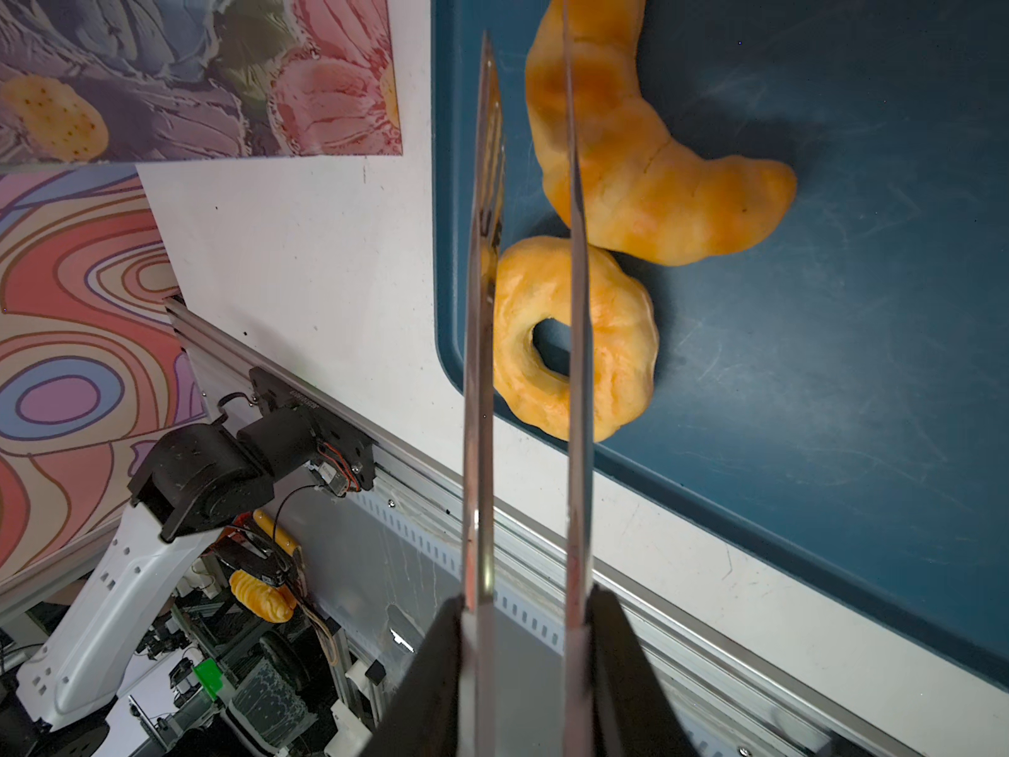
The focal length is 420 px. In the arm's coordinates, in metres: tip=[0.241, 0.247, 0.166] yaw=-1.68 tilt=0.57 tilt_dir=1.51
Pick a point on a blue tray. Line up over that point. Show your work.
Blue tray: pixel (894, 421)
Spot straight below the gripper: (694, 359)
Gap right in the image ≈ 0.081 m
Gap up in the image ≈ -0.005 m
Image right, in the arm's axes = (cos(yaw), sin(yaw)) = (cos(-1.68), sin(-1.68)) = (-0.109, -0.994)
Image up, in the arm's axes = (-sin(yaw), cos(yaw)) = (0.994, -0.109)
Move = gap right · image right + gap up · image up = 0.081 · (-0.109, -0.994) + (-0.005) · (0.994, -0.109) = (-0.014, -0.080) m
Target = tip + move = (0.241, 0.247) + (-0.014, -0.080) = (0.227, 0.167) m
Length of the move = √((-0.014)² + (-0.080)²) = 0.081 m
Lined up before moving (within 0.02 m)? 0.081 ≥ 0.02, so no
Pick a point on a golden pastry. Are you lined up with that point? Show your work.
Golden pastry: pixel (537, 264)
Spot straight below the gripper: (694, 359)
Gap right in the image ≈ -0.075 m
Gap up in the image ≈ 0.039 m
Image right, in the arm's axes = (cos(yaw), sin(yaw)) = (cos(-1.68), sin(-1.68)) = (-0.109, -0.994)
Image up, in the arm's axes = (-sin(yaw), cos(yaw)) = (0.994, -0.109)
Move = gap right · image right + gap up · image up = -0.075 · (-0.109, -0.994) + 0.039 · (0.994, -0.109) = (0.047, 0.070) m
Target = tip + move = (0.241, 0.247) + (0.047, 0.070) = (0.288, 0.317) m
Length of the move = √(0.047² + 0.070²) = 0.084 m
Lined up (within 0.02 m)? 0.084 ≥ 0.02, so no
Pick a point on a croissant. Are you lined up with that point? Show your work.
Croissant: pixel (676, 209)
Spot straight below the gripper: (694, 359)
Gap right in the image ≈ -0.011 m
Gap up in the image ≈ 0.068 m
Image right, in the arm's axes = (cos(yaw), sin(yaw)) = (cos(-1.68), sin(-1.68)) = (-0.109, -0.994)
Image up, in the arm's axes = (-sin(yaw), cos(yaw)) = (0.994, -0.109)
Move = gap right · image right + gap up · image up = -0.011 · (-0.109, -0.994) + 0.068 · (0.994, -0.109) = (0.069, 0.004) m
Target = tip + move = (0.241, 0.247) + (0.069, 0.004) = (0.310, 0.251) m
Length of the move = √(0.069² + 0.004²) = 0.069 m
Lined up (within 0.02 m)? 0.069 ≥ 0.02, so no
